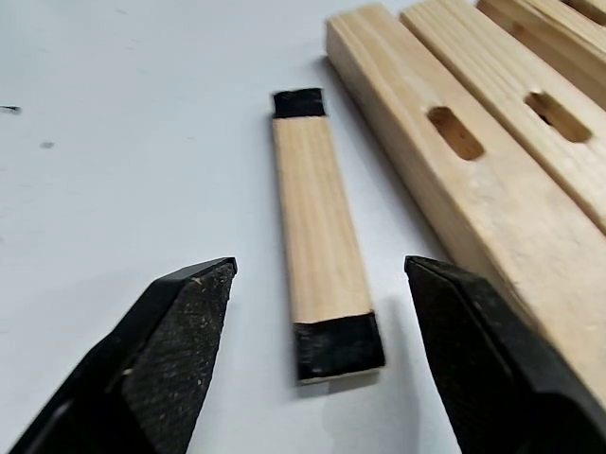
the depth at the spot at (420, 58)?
about 0.144 meters
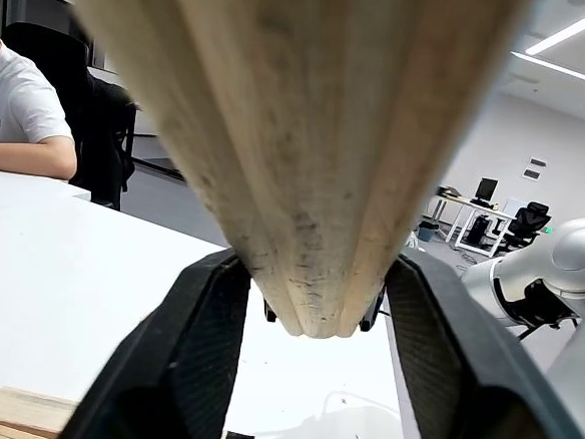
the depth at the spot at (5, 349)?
about 0.331 meters
